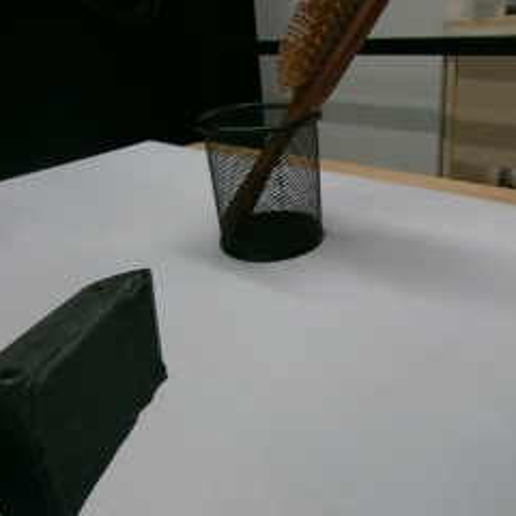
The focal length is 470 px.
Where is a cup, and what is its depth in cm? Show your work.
Location: (263, 149)
Edge pixels: (213, 184), (319, 180)
Size in pixels = √((319 − 213)² + (184 − 180)²) = 106 px
True size ≈ 7.4 cm
Distance from the camera = focal length × true size / size in pixels = 470 × 7.4 / 106 = 32.8 cm
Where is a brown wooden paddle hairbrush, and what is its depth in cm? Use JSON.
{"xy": [332, 24], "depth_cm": 28.2}
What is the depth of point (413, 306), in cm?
28.1
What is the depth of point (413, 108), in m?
1.484
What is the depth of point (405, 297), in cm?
28.9
